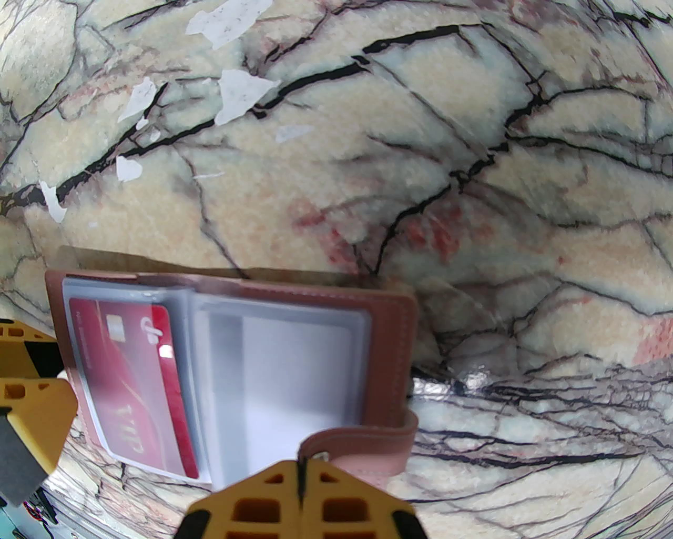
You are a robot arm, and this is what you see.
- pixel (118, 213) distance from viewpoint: 13 centimetres
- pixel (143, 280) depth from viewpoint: 12 centimetres
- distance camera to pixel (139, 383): 13 centimetres
